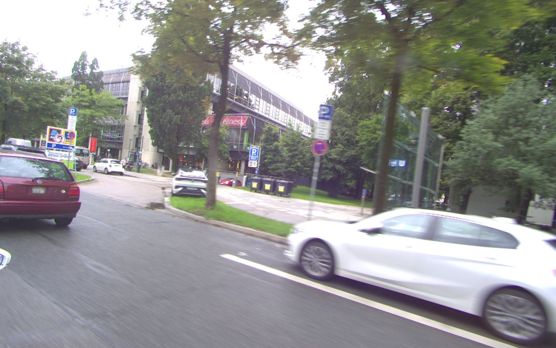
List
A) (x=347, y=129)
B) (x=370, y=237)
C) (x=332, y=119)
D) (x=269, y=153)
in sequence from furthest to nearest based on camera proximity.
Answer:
(x=347, y=129), (x=269, y=153), (x=332, y=119), (x=370, y=237)

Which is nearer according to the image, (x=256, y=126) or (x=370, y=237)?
(x=370, y=237)

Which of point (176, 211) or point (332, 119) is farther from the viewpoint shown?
point (176, 211)

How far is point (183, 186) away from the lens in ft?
46.6

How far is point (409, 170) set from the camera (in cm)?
1701

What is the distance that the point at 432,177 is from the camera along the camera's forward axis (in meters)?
14.8

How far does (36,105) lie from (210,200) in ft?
59.4

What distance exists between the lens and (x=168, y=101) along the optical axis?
111ft

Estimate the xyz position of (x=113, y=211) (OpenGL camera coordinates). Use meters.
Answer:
(-5.09, -0.89, -8.79)

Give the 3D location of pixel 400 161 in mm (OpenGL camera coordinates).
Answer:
(6351, 1046, -15011)

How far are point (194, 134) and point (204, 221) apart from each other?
28.7 metres

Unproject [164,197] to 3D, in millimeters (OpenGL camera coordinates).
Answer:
(-6103, -780, -15211)

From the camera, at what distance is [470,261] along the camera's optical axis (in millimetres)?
3787

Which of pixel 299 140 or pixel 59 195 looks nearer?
pixel 59 195

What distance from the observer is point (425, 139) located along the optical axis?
14203mm

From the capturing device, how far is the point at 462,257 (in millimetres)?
3836

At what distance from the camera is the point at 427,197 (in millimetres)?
16533

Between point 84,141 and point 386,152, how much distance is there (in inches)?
2301

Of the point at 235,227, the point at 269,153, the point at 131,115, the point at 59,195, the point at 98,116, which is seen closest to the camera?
the point at 59,195

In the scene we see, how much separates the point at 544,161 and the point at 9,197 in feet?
64.3

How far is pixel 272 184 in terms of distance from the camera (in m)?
24.6

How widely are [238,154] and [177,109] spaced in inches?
444

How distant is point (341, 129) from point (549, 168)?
2330 cm
